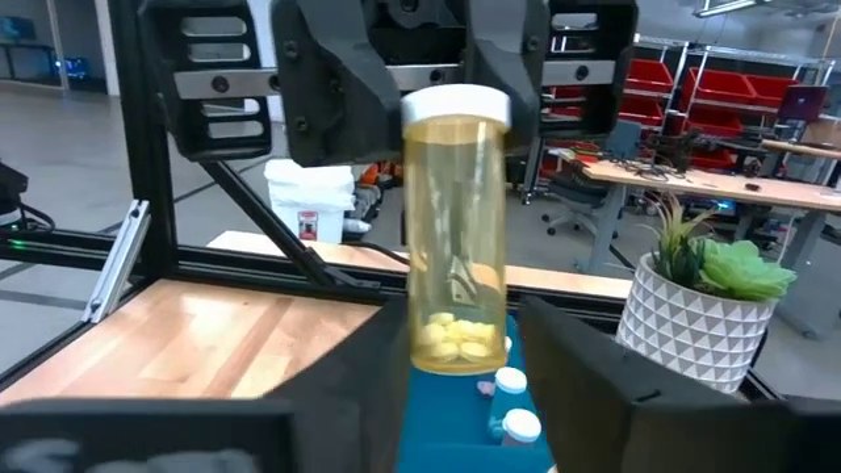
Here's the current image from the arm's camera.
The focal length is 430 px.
Tell me the up/down offset of the pale amber medicine bottle at (456, 116) relative to the end effector's line of sight in the wrist image. Give it in centimeters.
Should be 4.8 centimetres up.
How far does the camera sit from the pale amber medicine bottle at (456, 116)? Give it in centimeters.
The camera is 9.6 centimetres from the pale amber medicine bottle at (456, 116).
To get my fingers lined up with the pale amber medicine bottle at (456, 116), which way and how far do I move sideways? Give it in centimeters.
That's 0.3 centimetres to the left.
